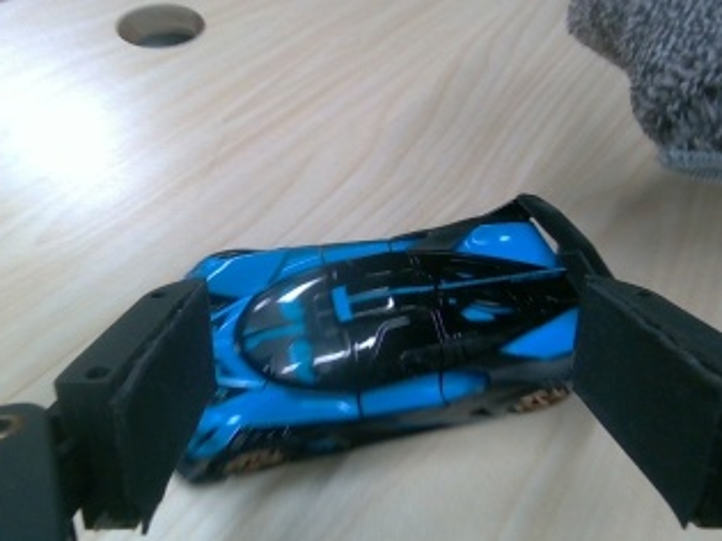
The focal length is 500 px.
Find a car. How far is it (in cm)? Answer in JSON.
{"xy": [395, 338], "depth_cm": 14.0}
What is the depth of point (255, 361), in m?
0.142
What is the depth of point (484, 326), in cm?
14.8
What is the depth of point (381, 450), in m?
0.154
